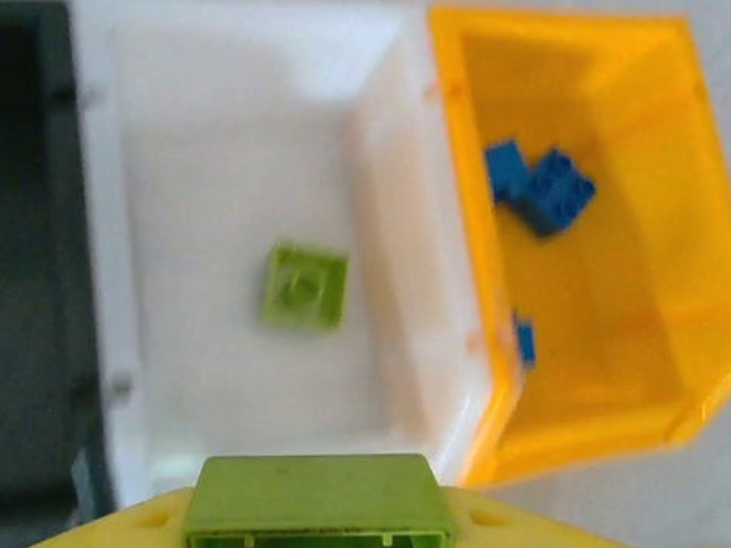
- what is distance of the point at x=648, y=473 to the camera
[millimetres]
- It's 308 mm away.
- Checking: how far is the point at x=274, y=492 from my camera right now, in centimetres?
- About 8.0 cm.
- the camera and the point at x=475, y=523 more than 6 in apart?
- No.
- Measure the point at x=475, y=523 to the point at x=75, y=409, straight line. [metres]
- That's roughly 0.126 m.
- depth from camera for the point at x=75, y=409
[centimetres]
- The depth is 16.2 cm.
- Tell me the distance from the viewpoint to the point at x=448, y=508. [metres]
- About 0.080 m from the camera.
